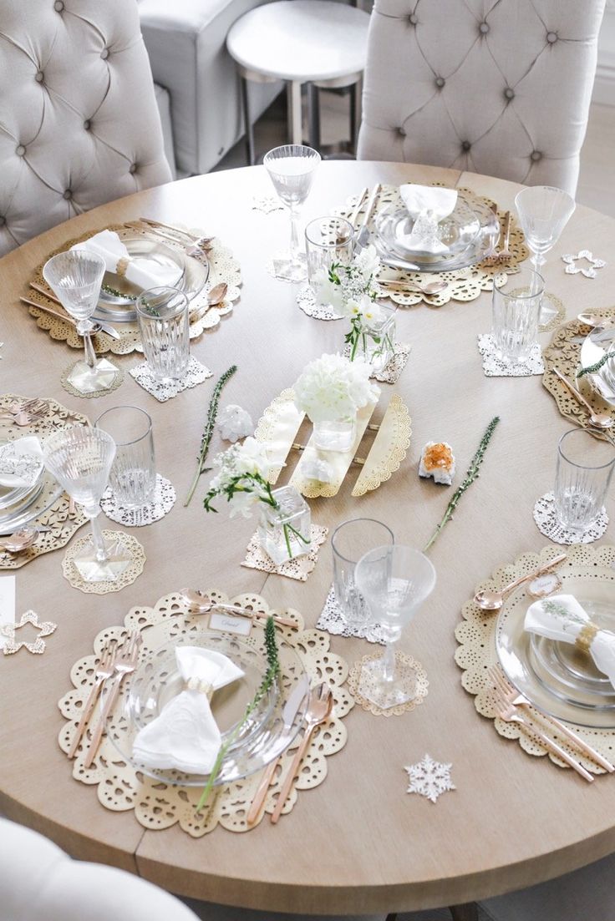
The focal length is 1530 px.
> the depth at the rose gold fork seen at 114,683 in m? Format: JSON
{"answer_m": 1.96}
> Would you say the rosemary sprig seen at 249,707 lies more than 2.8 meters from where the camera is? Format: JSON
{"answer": false}
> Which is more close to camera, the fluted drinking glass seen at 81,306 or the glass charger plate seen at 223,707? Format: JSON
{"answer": "glass charger plate"}
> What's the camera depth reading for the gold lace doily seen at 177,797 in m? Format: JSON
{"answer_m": 1.85}
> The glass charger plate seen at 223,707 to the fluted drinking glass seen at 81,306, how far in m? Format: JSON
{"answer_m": 0.75}
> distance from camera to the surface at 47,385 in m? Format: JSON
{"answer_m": 2.41}
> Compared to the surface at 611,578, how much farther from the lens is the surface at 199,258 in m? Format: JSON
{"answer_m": 0.58}
